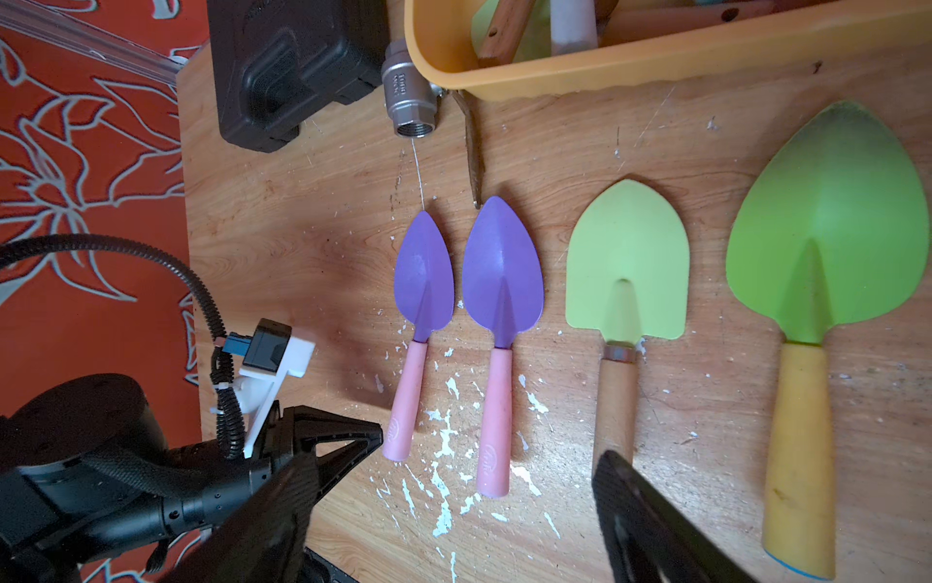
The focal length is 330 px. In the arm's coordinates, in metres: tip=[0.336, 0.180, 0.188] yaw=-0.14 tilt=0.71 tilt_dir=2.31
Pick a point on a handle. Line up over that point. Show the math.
Handle: pixel (801, 456)
Going straight down, the gripper lands at: (587, 352)
Offset right in the picture ≈ 0.105 m
Offset up in the picture ≈ -0.030 m
Picture right, in the arm's axes = (cos(yaw), sin(yaw)) = (cos(-0.14), sin(-0.14)) = (0.990, -0.140)
Picture up, in the arm's axes = (-sin(yaw), cos(yaw)) = (0.140, 0.990)
Move = offset right × picture right + offset up × picture up = 0.105 × (0.990, -0.140) + (-0.030) × (0.140, 0.990) = (0.100, -0.044) m
New position = tip + move = (0.336, 0.180) + (0.100, -0.044) = (0.436, 0.136) m
Distance to move = √(0.100² + (-0.044)²) = 0.109 m
Lined up to begin with (within 0.02 m)? 0.109 ≥ 0.02, so no
